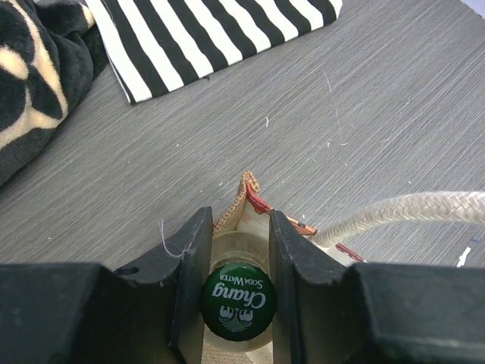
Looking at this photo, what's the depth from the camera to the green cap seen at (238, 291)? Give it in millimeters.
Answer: Maybe 102 millimeters.
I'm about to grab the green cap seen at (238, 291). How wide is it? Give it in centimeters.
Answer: Close to 2.6 centimeters.
